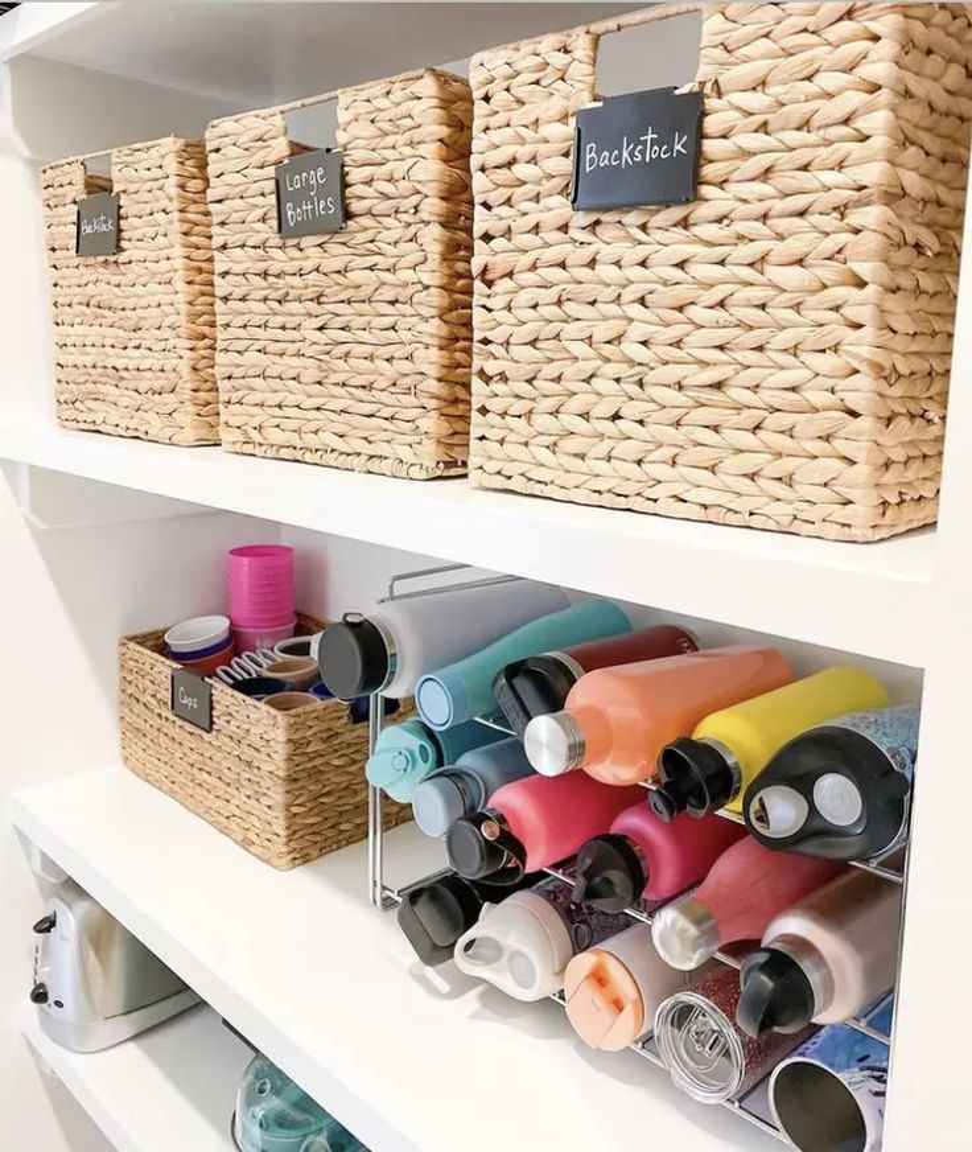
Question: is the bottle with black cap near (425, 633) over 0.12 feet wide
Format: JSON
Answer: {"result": true}

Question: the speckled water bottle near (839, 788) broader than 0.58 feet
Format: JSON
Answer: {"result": false}

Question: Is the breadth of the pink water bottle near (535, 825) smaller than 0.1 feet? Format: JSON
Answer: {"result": false}

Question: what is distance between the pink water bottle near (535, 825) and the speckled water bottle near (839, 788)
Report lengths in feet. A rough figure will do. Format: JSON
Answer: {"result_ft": 1}

